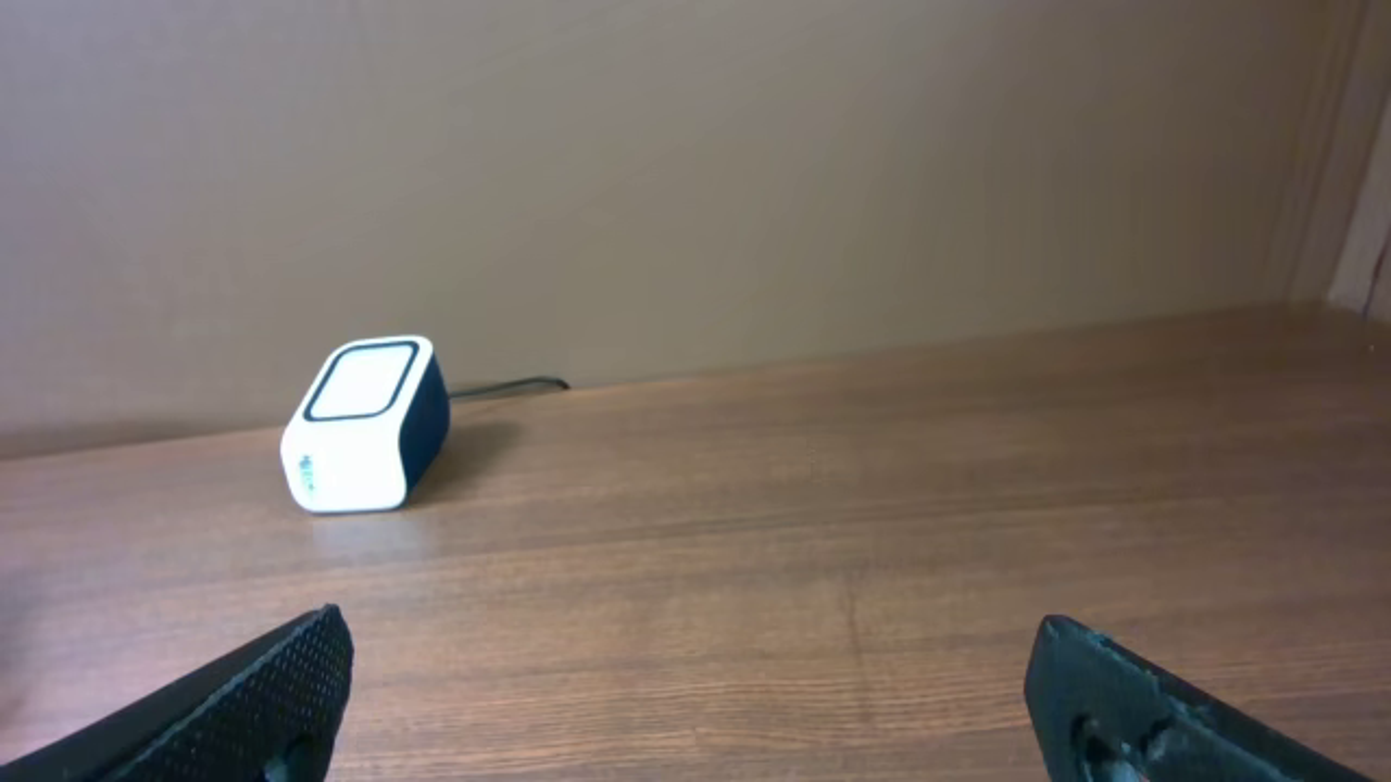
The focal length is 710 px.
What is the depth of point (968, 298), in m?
0.612
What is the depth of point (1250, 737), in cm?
6.2
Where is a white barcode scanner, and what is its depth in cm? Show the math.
Pixel: (370, 424)
Opposite edges: (290, 424), (448, 424)
Apparent size = 448 − 290 = 158 px
Real size ≈ 11.0 cm
Distance from the camera = focal length × real size ÷ apparent size = 710 × 11.0 ÷ 158 = 49.4 cm
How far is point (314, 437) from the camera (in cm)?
48.2
